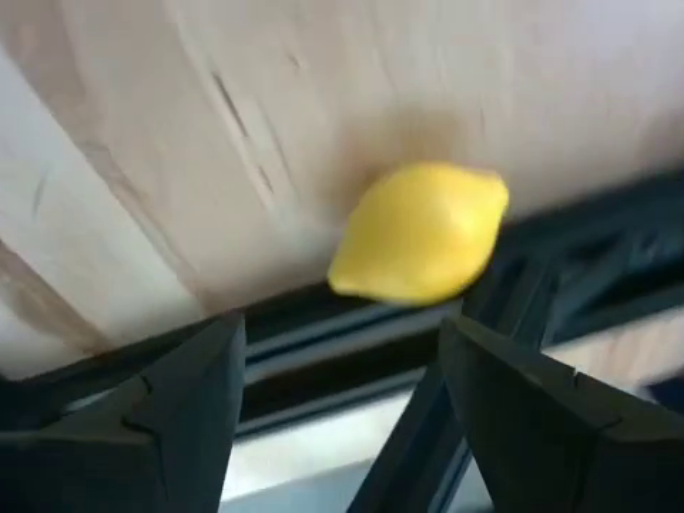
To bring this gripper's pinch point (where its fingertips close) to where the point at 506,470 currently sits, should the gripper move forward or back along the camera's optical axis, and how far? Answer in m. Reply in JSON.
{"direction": "back", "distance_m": 0.025}

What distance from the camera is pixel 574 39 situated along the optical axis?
5.60 inches

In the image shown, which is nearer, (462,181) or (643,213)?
(462,181)

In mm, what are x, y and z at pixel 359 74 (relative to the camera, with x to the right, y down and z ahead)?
(5, -54, 137)

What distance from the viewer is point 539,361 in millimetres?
85

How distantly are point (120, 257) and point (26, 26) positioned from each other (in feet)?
0.261

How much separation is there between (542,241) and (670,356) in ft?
0.573

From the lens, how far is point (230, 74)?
13.0 centimetres

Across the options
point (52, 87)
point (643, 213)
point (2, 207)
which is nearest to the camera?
point (52, 87)

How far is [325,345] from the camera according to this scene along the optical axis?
0.192m

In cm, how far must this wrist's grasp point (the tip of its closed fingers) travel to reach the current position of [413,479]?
5.8

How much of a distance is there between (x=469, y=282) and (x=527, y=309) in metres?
0.021

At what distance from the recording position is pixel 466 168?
167mm

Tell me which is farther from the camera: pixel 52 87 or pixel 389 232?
pixel 389 232

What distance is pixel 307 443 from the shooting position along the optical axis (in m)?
0.284

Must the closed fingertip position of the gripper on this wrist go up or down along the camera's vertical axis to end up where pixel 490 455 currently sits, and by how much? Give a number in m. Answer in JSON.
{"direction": "down", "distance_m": 0.020}

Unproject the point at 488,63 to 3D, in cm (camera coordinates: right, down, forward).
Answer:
(4.4, -5.8, 14.2)

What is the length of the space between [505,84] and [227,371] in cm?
12.2

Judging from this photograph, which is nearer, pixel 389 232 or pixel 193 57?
pixel 193 57

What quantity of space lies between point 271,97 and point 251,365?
109 millimetres

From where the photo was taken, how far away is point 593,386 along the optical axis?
75 mm

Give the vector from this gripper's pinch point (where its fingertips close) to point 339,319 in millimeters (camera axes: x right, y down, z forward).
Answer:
(-4, 7, 75)

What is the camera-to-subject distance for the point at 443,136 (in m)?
0.156

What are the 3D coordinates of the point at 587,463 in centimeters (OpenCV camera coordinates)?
(3.4, 2.8, 6.6)

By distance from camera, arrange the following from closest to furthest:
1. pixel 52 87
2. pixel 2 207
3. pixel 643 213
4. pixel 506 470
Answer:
pixel 506 470, pixel 52 87, pixel 2 207, pixel 643 213

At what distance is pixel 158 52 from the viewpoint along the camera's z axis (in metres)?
0.122

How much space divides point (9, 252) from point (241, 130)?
0.095m
